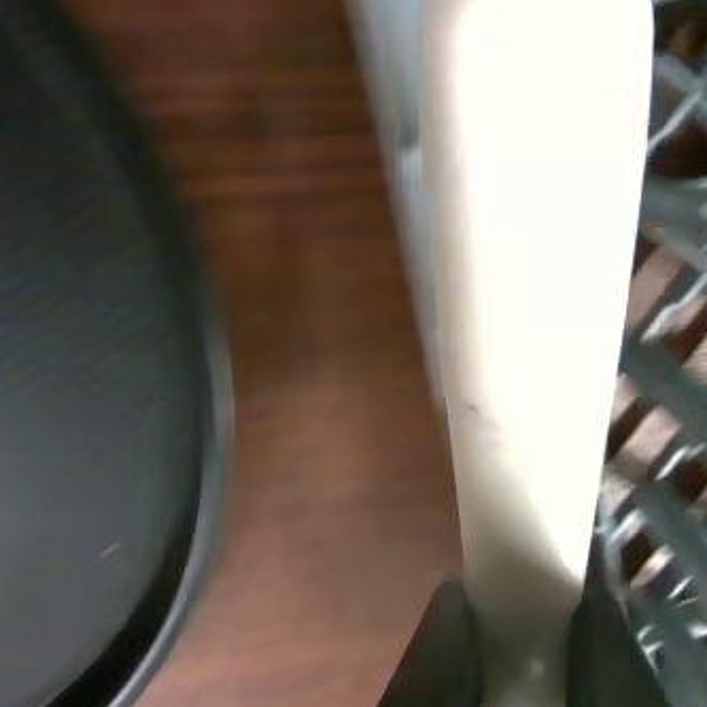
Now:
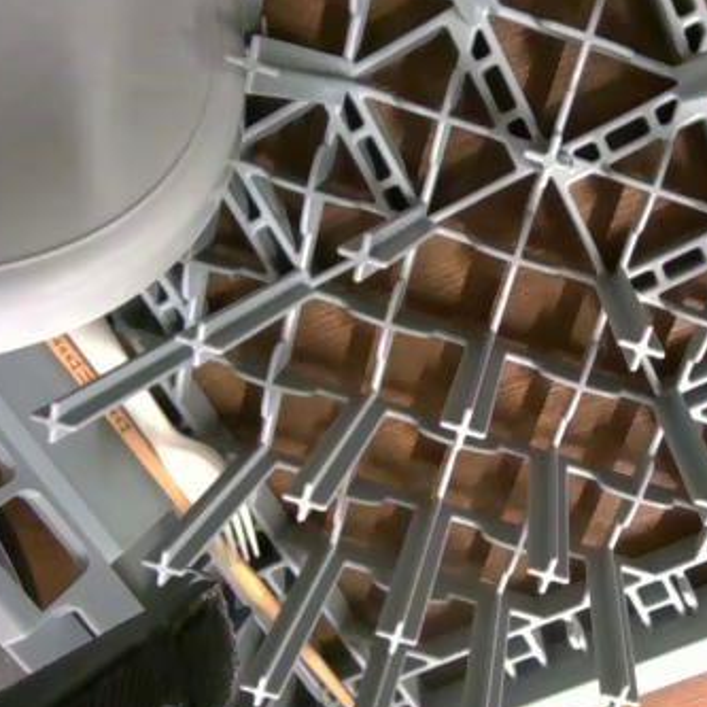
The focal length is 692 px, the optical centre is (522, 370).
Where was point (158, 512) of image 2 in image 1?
hidden
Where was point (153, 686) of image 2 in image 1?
on the gripper
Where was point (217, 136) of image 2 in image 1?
out of view
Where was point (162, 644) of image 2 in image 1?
on the gripper
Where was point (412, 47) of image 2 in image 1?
out of view
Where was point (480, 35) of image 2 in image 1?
out of view
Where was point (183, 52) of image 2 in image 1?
out of view
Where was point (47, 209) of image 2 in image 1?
out of view
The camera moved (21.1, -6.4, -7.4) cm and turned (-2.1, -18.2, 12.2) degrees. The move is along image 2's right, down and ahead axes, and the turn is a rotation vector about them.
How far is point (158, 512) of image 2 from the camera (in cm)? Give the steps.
In image 1: hidden, so can't triangulate
Estimated depth ~ 27.9 cm
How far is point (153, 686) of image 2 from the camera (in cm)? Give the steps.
In image 1: it moves with the camera, so can't triangulate
Estimated depth ~ 7.5 cm
